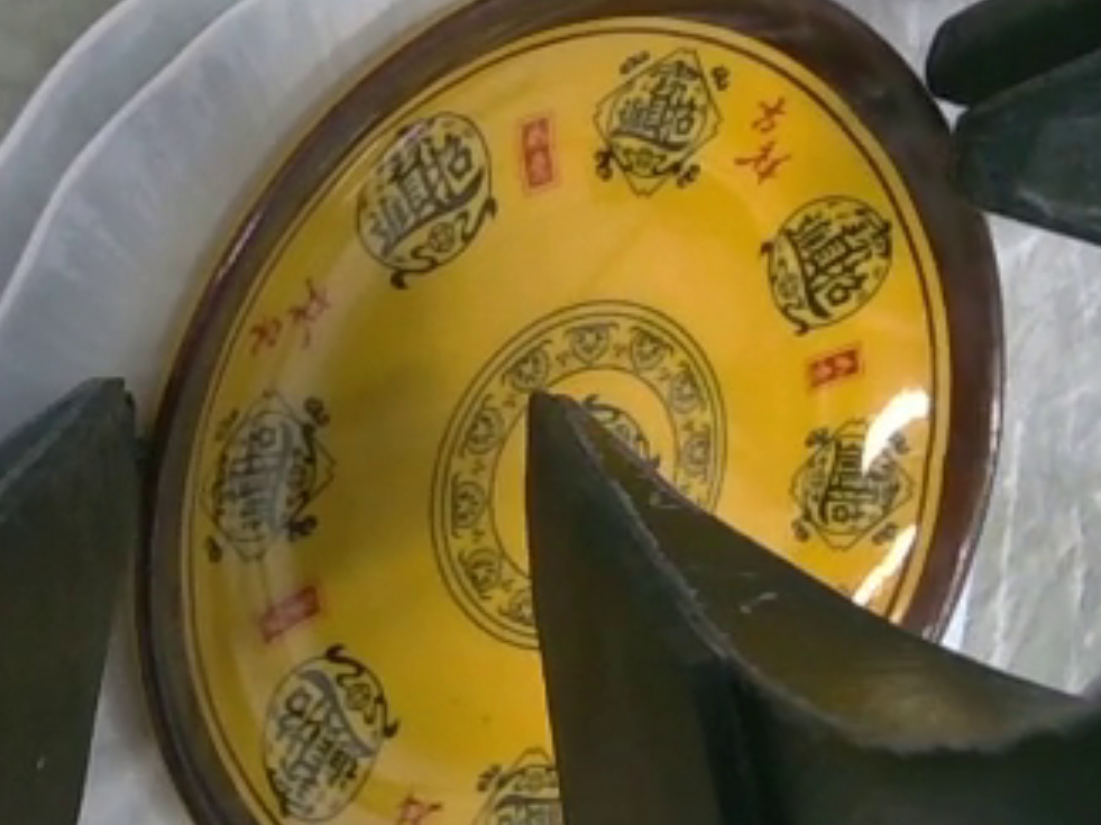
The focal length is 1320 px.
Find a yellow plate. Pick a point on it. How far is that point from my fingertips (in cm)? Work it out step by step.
Where the fingertips would meet: at (326, 418), depth ≈ 14.9 cm
Yellow plate: at (641, 186), depth ≈ 19.5 cm
Ahead = object depth − fingertip depth = 19.5 − 14.9 = 4.6 cm
Right of the fingertips ≈ 4.5 cm
Down from the fingertips ≈ -2.9 cm
Distance = √(ahead² + right² + down²) = √(4.6² + 4.5² + (-2.9)²) = 7.1 cm
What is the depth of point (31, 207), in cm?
14.4
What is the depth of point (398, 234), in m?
0.174
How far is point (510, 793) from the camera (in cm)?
19.5
